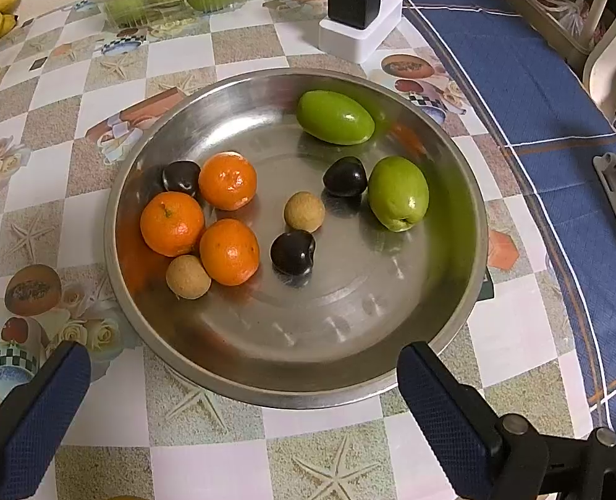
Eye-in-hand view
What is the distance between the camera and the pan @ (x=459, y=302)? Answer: 19.6 cm.
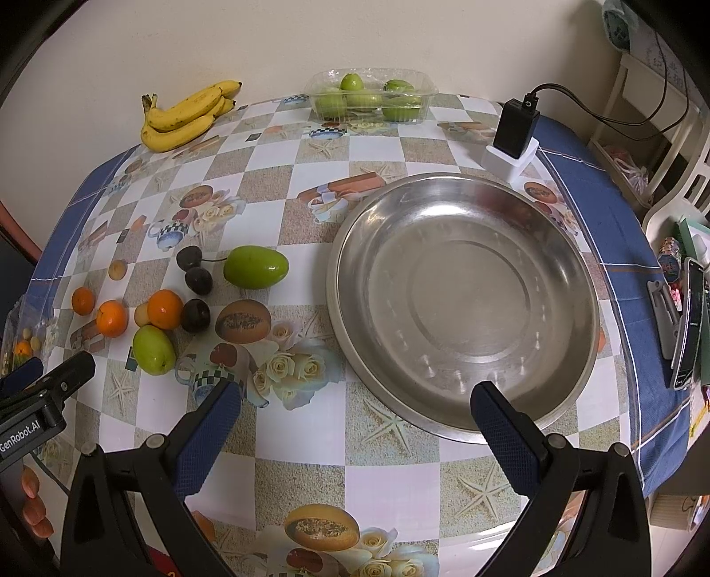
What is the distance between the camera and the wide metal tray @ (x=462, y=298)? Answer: 21.5 cm.
